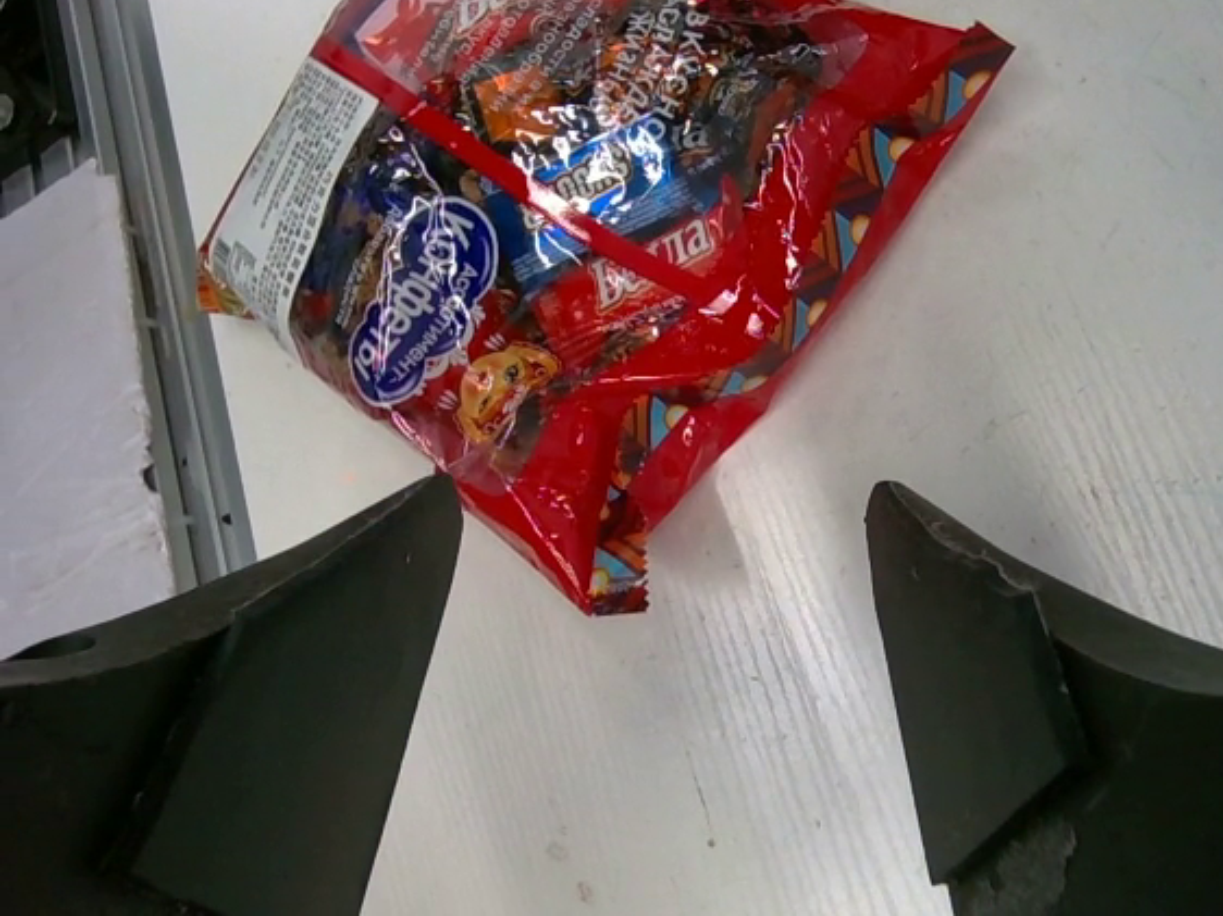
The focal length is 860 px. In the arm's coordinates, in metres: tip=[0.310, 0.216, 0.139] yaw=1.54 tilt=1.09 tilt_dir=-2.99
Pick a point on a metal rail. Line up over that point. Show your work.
Metal rail: at (179, 266)
Spot straight below the gripper: (806, 526)
Error right in the picture ≈ -0.288 m
Error up in the picture ≈ 0.116 m
Picture right, in the arm's axes = (cos(yaw), sin(yaw)) = (cos(1.54), sin(1.54)) = (0.031, 1.000)
Picture up, in the arm's axes = (-sin(yaw), cos(yaw)) = (-1.000, 0.031)
Move = error right × picture right + error up × picture up = -0.288 × (0.031, 1.000) + 0.116 × (-1.000, 0.031) = (-0.125, -0.284) m
Target = tip + move = (0.310, 0.216) + (-0.125, -0.284) = (0.185, -0.068) m
Length of the move = √((-0.125)² + (-0.284)²) = 0.310 m
Lined up before moving (within 0.02 m)? 0.310 ≥ 0.02, so no
